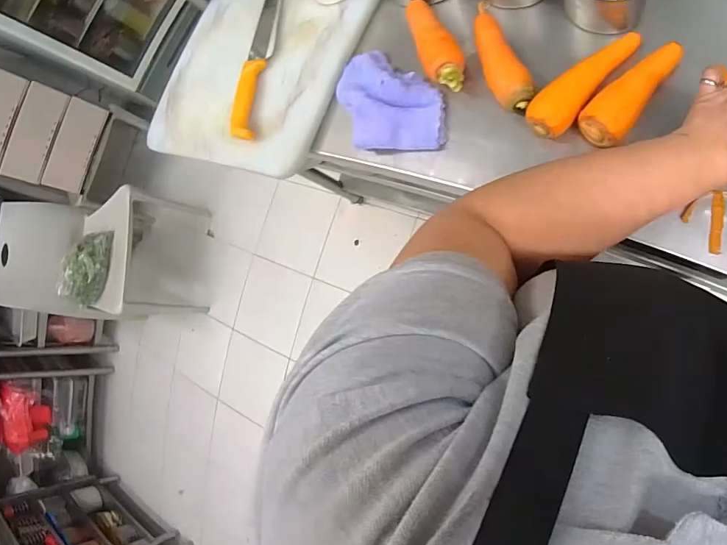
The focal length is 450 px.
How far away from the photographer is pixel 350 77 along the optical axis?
0.56 m

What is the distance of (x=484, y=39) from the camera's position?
483mm

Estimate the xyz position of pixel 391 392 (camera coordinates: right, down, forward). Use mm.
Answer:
(10, 45, 167)

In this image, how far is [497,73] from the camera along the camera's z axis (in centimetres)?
46.0

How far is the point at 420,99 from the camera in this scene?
510mm

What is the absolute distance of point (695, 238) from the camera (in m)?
0.38

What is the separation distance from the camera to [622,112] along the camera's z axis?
0.39 meters

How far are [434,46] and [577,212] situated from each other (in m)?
0.32

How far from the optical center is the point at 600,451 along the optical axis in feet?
0.48

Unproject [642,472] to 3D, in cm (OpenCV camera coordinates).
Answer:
(9.8, 7.4, 13.0)

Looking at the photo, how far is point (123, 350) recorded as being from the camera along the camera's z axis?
2132mm

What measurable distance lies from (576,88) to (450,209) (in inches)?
9.87

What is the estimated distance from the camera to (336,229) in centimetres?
154.0

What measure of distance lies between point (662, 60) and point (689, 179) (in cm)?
20.9

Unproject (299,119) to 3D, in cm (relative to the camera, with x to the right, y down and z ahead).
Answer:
(-9.7, -20.9, 59.8)

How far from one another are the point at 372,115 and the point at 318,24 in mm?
220
